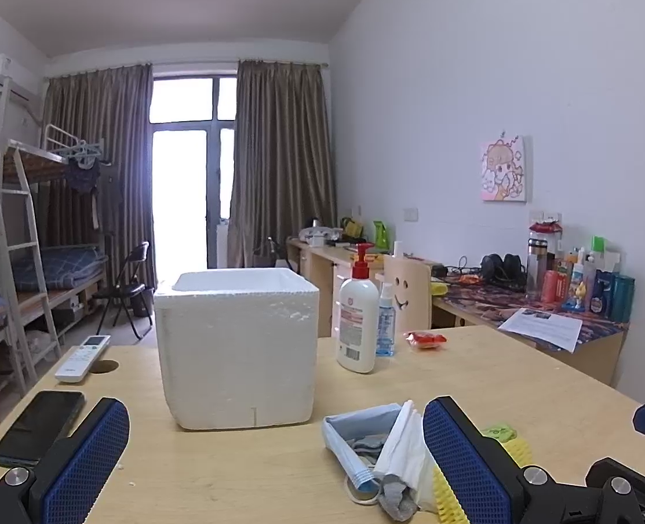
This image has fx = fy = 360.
the spot at (448, 425) distance from lens (metres): 0.09
the spot at (80, 280) range from camera (metres): 2.61
depth to the spot at (268, 127) (metres): 3.64
